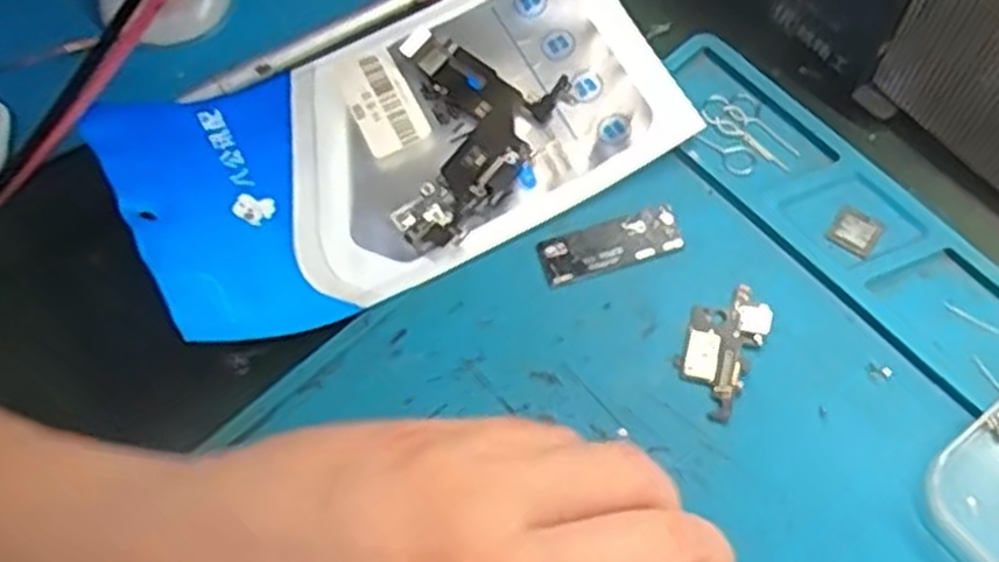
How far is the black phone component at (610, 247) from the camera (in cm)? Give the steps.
Opposite edges: (540, 264), (677, 223)
Actual span ~ 4.4 cm
Span in the image = sqrt((677 - 540)**2 + (264 - 223)**2) = 143 px
Focal length ~ 910 px
Depth = focal length * actual span / span in the image = 910 * 4.4 / 143 = 28.0 cm
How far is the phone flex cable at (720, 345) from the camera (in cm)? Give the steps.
Opposite edges: (768, 305), (713, 420)
Actual span ~ 3.8 cm
Span in the image = sqrt((768 - 713)**2 + (420 - 305)**2) = 127 px
Depth = focal length * actual span / span in the image = 910 * 3.8 / 127 = 27.2 cm
